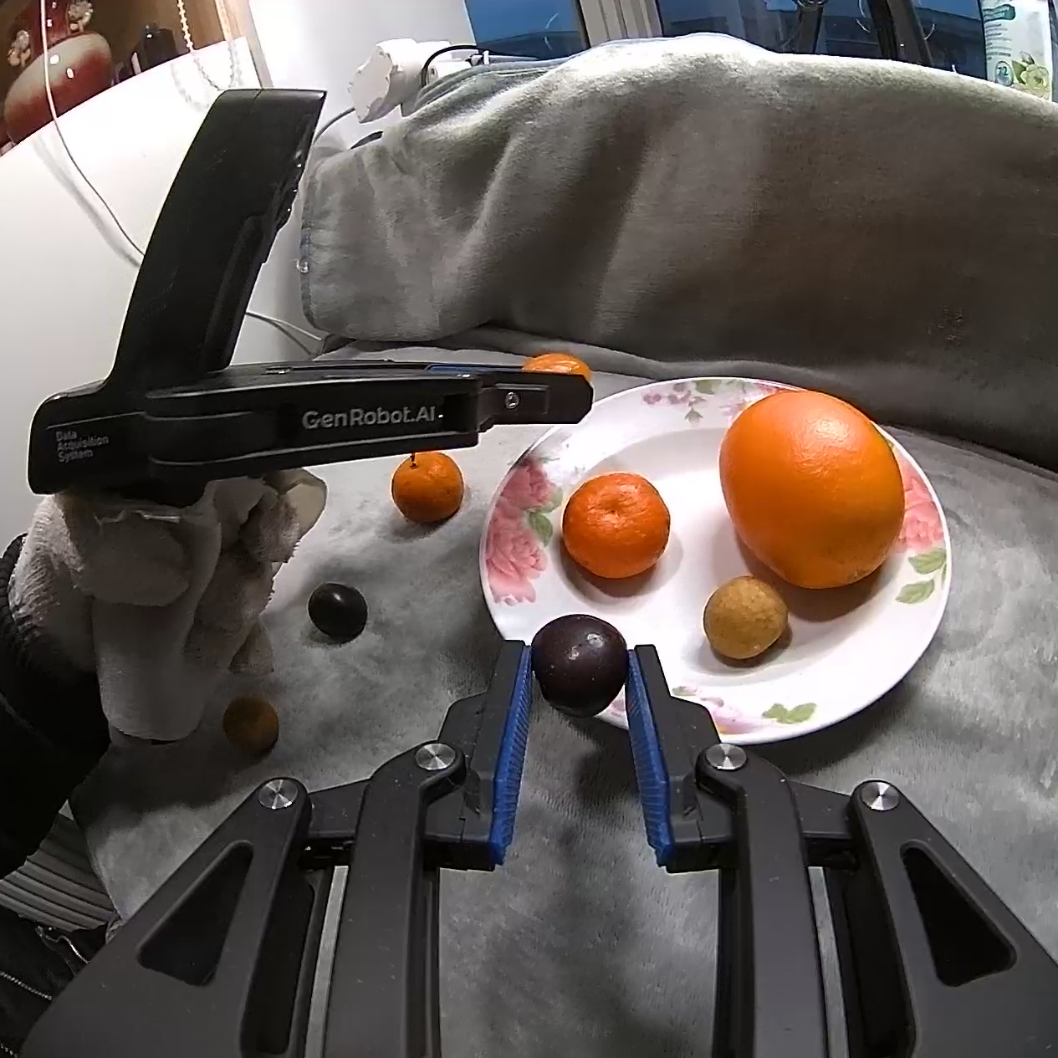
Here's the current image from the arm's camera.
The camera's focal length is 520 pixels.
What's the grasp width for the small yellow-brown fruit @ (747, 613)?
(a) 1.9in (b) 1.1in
b

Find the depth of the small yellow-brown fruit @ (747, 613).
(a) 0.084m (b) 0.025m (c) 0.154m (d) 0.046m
c

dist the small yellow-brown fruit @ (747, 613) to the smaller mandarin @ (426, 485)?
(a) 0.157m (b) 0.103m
a

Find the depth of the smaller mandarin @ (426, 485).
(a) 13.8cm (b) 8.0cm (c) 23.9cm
c

